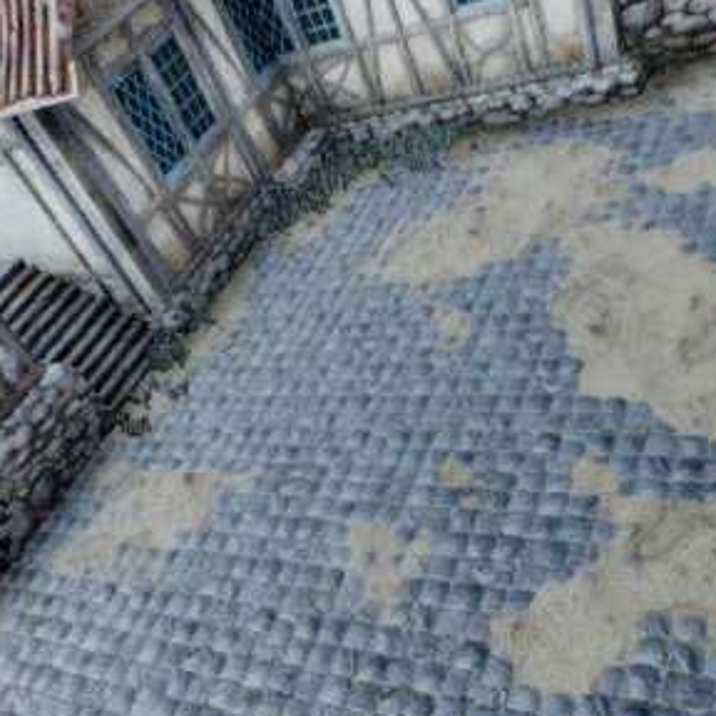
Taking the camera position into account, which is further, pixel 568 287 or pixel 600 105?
pixel 600 105

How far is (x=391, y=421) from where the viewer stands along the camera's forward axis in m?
8.14

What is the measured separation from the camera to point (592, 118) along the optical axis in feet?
37.5

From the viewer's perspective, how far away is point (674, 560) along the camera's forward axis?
563cm

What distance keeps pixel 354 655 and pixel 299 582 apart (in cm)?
104

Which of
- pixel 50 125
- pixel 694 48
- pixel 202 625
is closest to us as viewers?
pixel 202 625

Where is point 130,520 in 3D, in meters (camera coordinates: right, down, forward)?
(-2.45, 1.81, 8.54)

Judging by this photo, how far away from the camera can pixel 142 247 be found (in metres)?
10.9

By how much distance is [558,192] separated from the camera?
33.8 ft

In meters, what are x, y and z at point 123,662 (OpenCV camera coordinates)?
(-2.14, 2.80, 6.96)

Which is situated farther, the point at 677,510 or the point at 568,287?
the point at 568,287

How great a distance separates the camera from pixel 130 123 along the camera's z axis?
429 inches

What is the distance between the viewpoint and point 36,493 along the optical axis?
9.12m

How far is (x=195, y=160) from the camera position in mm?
11788

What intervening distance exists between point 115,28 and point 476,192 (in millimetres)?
4686

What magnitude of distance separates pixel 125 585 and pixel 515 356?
456 cm

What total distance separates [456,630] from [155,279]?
272 inches

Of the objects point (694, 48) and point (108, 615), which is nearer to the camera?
point (108, 615)

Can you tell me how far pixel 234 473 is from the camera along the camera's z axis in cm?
848

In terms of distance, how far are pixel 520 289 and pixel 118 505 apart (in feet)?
16.7

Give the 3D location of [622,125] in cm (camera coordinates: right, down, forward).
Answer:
(346, -289, 1096)

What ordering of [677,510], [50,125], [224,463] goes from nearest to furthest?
[677,510] < [224,463] < [50,125]

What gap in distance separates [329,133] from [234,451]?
6.78 metres
